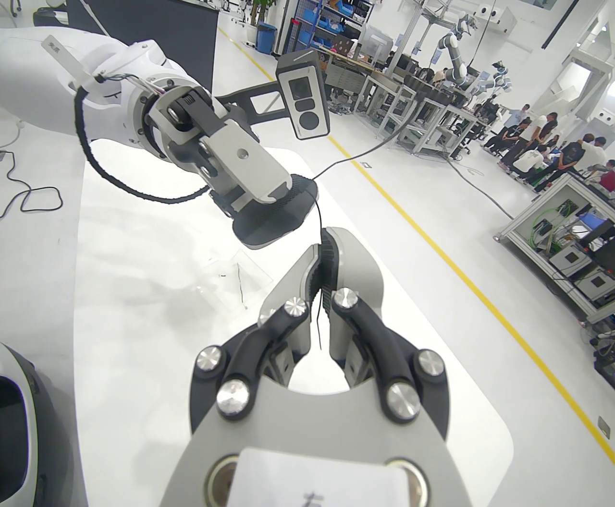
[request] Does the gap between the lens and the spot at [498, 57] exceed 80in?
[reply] yes
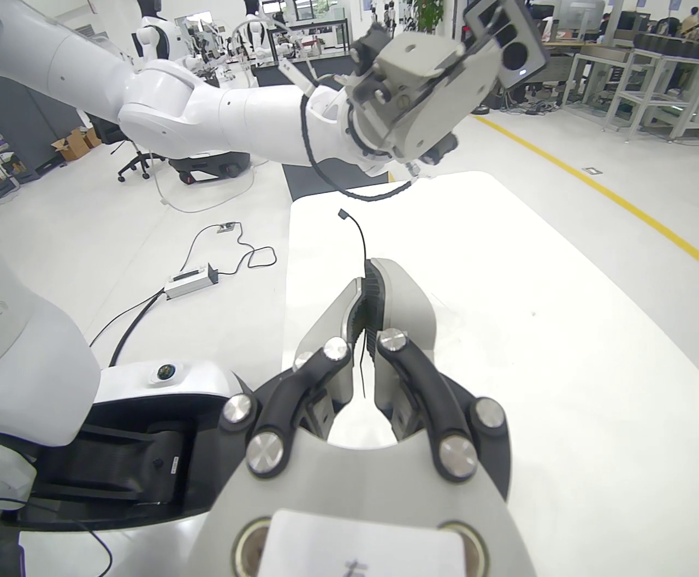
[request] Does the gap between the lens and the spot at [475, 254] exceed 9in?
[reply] yes
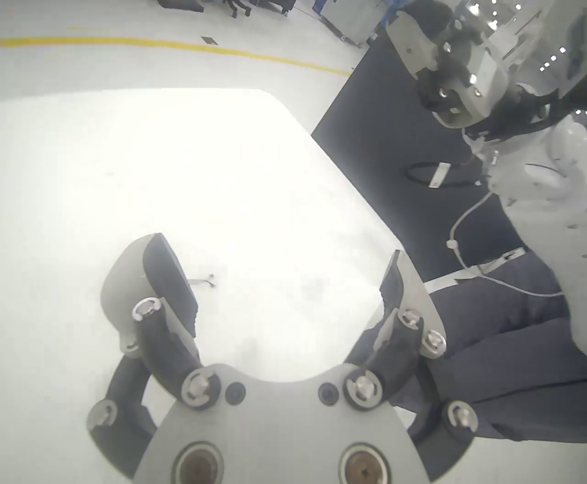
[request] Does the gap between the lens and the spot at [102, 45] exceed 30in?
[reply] yes
